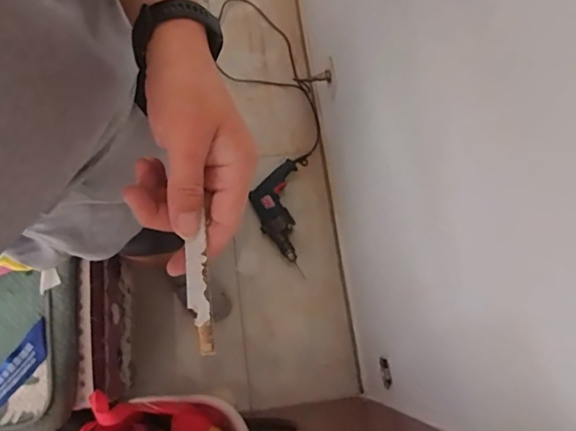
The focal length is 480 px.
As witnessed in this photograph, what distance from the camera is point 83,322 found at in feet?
3.36

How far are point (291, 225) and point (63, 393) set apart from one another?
755 millimetres

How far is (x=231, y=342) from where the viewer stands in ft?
5.27

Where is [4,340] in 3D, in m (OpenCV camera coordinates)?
(-0.576, 0.253, 0.968)

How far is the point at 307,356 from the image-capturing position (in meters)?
1.51

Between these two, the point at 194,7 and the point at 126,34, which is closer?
the point at 194,7

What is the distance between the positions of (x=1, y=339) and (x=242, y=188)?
2.934ft

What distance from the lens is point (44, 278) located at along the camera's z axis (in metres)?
0.99

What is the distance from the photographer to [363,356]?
1.33 metres

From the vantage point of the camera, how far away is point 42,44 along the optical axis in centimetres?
29.5

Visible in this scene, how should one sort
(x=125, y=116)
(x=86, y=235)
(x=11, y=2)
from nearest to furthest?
1. (x=11, y=2)
2. (x=125, y=116)
3. (x=86, y=235)

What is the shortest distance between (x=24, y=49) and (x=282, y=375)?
1.39 m

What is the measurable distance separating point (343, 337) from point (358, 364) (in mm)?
111

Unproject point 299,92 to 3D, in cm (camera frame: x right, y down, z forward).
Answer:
(3.7, -41.0, 161.0)

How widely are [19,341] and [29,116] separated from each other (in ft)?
2.64

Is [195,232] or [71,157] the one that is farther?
[71,157]

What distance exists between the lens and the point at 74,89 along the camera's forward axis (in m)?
0.34

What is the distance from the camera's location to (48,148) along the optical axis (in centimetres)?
35.7

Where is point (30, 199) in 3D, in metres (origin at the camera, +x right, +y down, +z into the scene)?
(-0.199, -0.013, 0.368)

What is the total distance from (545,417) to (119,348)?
0.93m

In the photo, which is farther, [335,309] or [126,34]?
[335,309]

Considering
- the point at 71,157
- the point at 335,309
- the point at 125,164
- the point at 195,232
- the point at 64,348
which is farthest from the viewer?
the point at 335,309

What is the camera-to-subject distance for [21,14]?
0.886 feet
